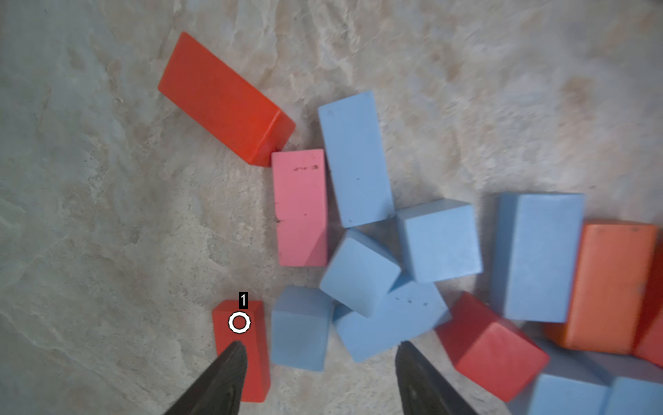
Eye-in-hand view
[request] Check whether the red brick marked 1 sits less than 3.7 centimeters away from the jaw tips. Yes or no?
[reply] no
